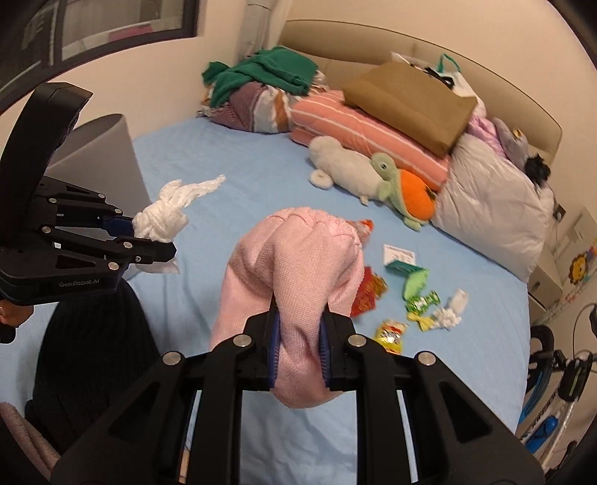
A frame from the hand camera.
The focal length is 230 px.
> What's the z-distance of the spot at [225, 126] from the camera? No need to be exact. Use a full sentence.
Along the camera's viewing axis, the spot at [225, 126] is 95 centimetres out.
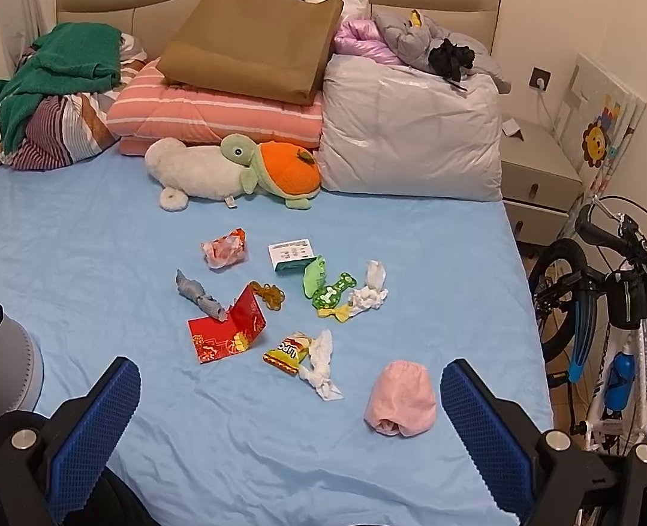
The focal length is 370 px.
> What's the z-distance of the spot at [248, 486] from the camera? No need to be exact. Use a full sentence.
Along the camera's viewing axis, the spot at [248, 486] is 48 centimetres out.
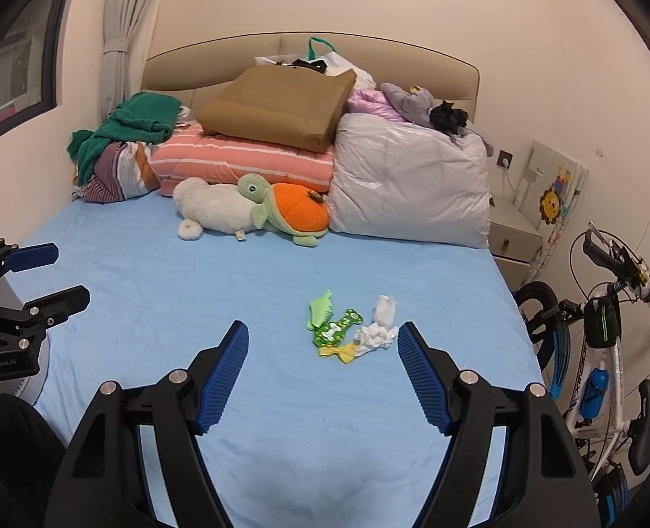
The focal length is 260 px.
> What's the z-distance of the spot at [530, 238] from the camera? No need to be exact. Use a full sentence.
Along the camera's viewing axis, the spot at [530, 238] is 92 centimetres out.
